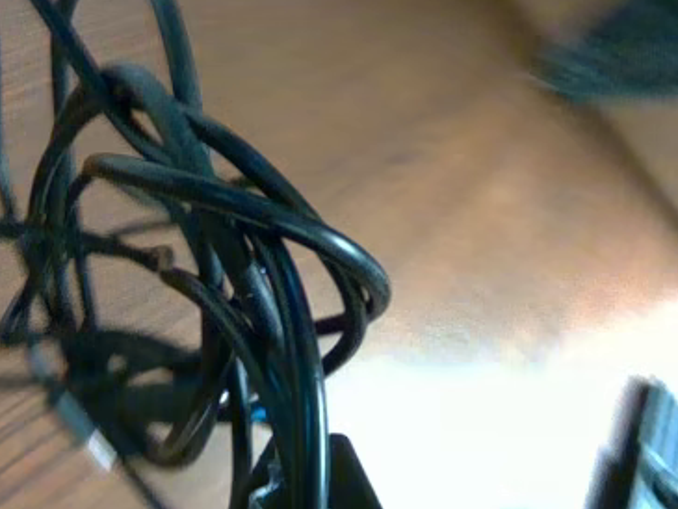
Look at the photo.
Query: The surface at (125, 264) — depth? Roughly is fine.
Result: I'd estimate 0.33 m.
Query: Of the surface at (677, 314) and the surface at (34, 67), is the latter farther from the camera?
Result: no
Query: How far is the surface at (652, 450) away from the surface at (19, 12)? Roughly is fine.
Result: 0.60 m
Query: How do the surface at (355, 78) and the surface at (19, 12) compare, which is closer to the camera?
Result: That would be the surface at (19, 12).
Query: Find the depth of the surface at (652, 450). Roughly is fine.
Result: About 0.54 m.
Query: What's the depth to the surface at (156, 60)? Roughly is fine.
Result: Depth: 0.41 m.
